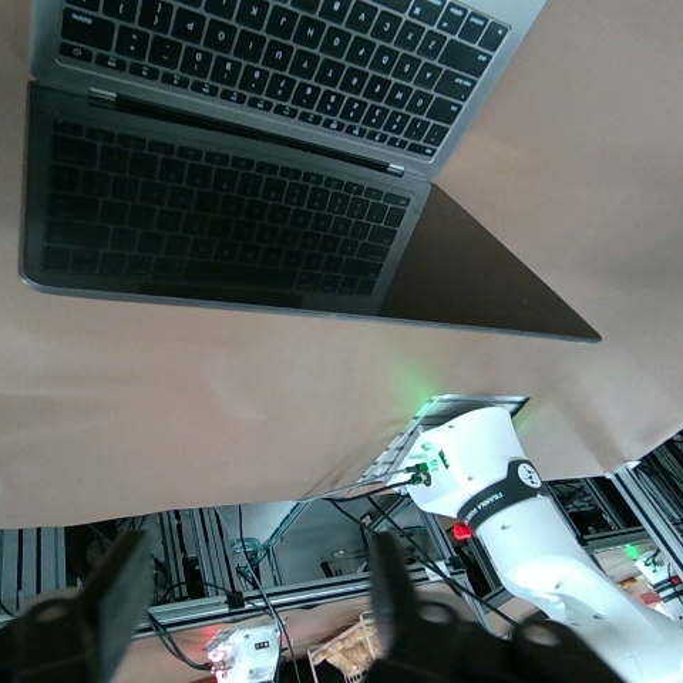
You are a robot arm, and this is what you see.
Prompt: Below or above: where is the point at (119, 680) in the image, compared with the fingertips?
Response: below

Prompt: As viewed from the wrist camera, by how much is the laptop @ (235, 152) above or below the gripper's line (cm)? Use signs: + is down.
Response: -16.9

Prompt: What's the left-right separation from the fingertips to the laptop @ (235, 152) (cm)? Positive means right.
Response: -2.8

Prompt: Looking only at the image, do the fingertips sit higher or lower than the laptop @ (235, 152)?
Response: lower

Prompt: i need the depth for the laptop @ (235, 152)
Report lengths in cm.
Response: 34.8

